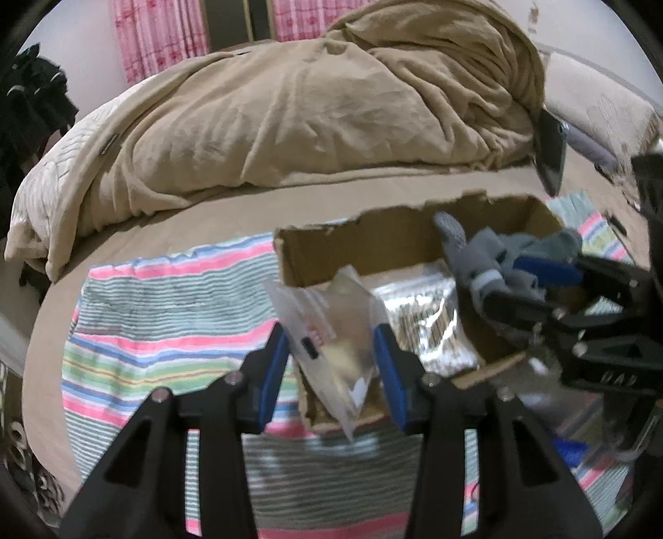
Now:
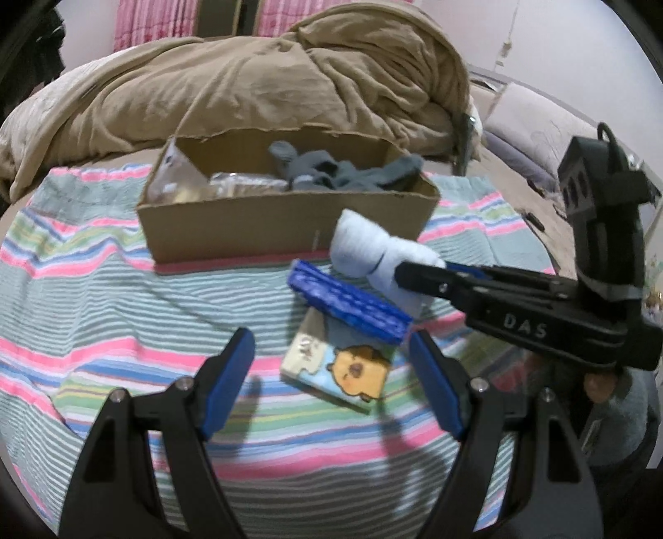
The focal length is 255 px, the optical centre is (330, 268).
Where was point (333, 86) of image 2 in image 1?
[420, 98]
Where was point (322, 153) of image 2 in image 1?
[490, 233]
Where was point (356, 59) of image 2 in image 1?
[435, 60]
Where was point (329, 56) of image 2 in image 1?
[403, 58]
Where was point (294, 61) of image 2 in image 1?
[363, 68]
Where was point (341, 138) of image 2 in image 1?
[497, 205]
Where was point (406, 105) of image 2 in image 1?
[495, 112]
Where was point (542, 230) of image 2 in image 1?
[625, 235]
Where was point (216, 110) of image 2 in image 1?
[289, 145]
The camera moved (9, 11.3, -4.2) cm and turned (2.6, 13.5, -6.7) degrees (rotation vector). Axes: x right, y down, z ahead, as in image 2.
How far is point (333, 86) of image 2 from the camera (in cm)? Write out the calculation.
In image 1: (420, 98)
Lens distortion: too large to triangulate
Depth ≈ 41.8 cm
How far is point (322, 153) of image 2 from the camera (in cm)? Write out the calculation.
In image 1: (490, 233)
Lens distortion: too large to triangulate
Depth ≈ 24.3 cm
